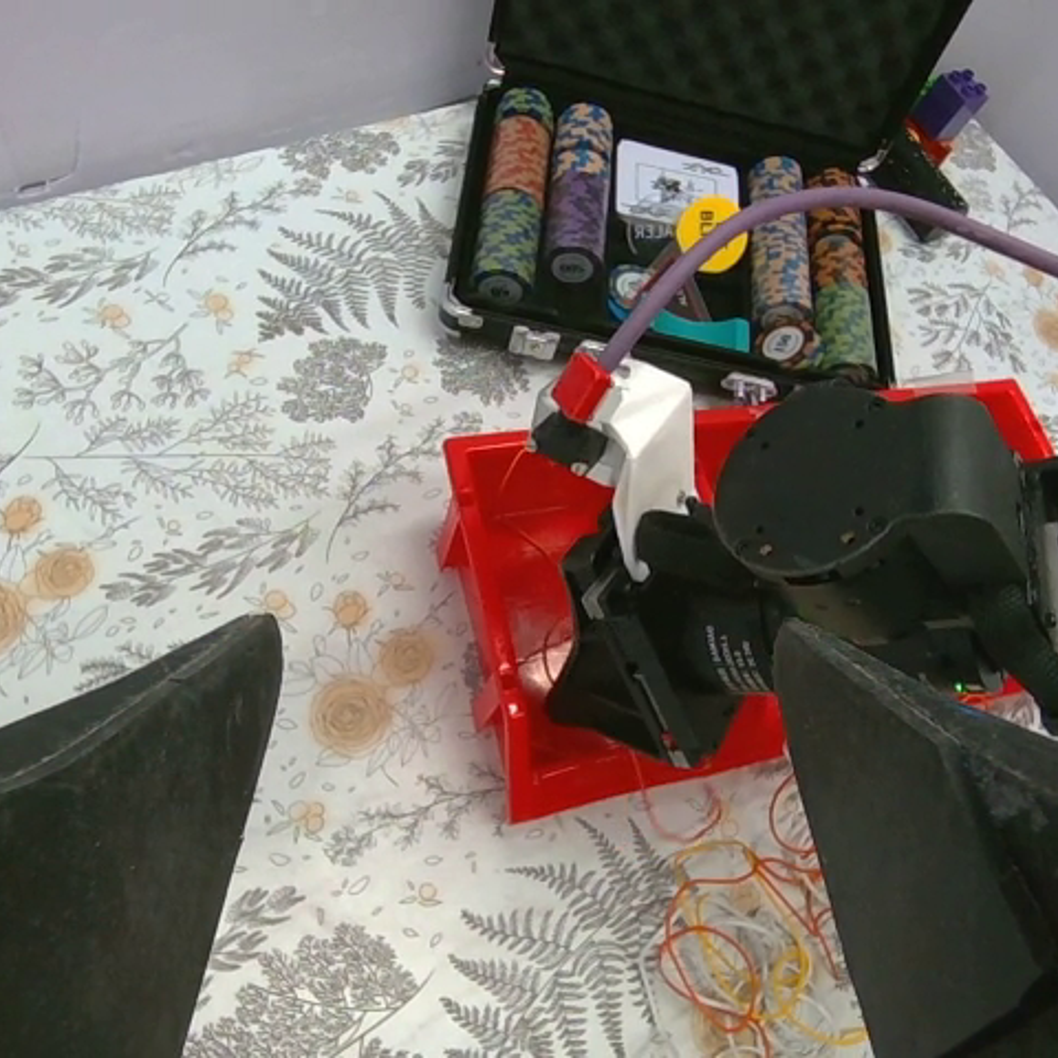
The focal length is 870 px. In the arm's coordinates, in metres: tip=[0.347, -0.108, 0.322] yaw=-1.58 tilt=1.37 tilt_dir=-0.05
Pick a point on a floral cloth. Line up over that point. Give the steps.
Floral cloth: pixel (153, 406)
Going straight down, the gripper lands at: (392, 860)
Gap right in the picture ~ -0.153 m
Gap up in the picture ~ 0.232 m
Picture right, in the arm's axes = (cos(yaw), sin(yaw)) = (cos(-1.58), sin(-1.58)) = (-0.009, -1.000)
Picture up, in the arm's axes = (-sin(yaw), cos(yaw)) = (1.000, -0.009)
Move = gap right * picture right + gap up * picture up = -0.153 * (-0.009, -1.000) + 0.232 * (1.000, -0.009) = (0.233, 0.151) m
New position = tip + move = (0.347, -0.108) + (0.233, 0.151) = (0.580, 0.043) m
Distance to move = sqrt(0.233**2 + 0.151**2) = 0.278 m
Already lined up (within 0.02 m)? 0.278 >= 0.02, so no
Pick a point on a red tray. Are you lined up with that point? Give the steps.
Red tray: pixel (512, 523)
Going straight down, the gripper lands at: (392, 860)
Gap right in the picture ~ 0.051 m
Gap up in the picture ~ 0.181 m
Picture right, in the arm's axes = (cos(yaw), sin(yaw)) = (cos(-1.58), sin(-1.58)) = (-0.009, -1.000)
Picture up, in the arm's axes = (-sin(yaw), cos(yaw)) = (1.000, -0.009)
Move = gap right * picture right + gap up * picture up = 0.051 * (-0.009, -1.000) + 0.181 * (1.000, -0.009) = (0.181, -0.053) m
New position = tip + move = (0.347, -0.108) + (0.181, -0.053) = (0.528, -0.161) m
Distance to move = sqrt(0.181**2 + (-0.053)**2) = 0.189 m
Lined up (within 0.02 m)? 0.189 >= 0.02, so no
